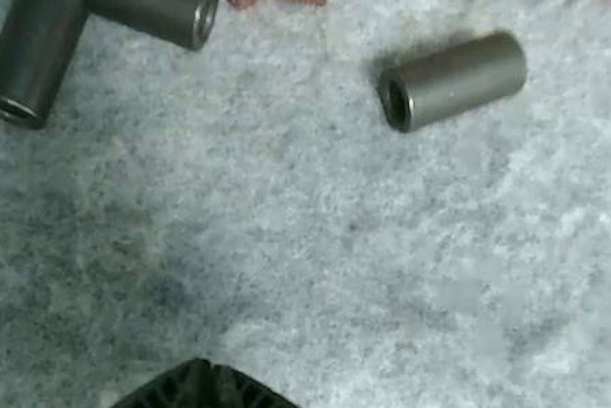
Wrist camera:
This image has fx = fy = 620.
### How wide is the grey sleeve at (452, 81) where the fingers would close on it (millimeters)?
I'd put it at 18 mm.

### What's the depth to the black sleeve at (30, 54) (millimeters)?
I'd say 152 mm.

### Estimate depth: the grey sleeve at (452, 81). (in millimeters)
Roughly 157 mm from the viewpoint.

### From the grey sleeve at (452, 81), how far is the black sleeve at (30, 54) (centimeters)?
That's roughly 10.5 cm.

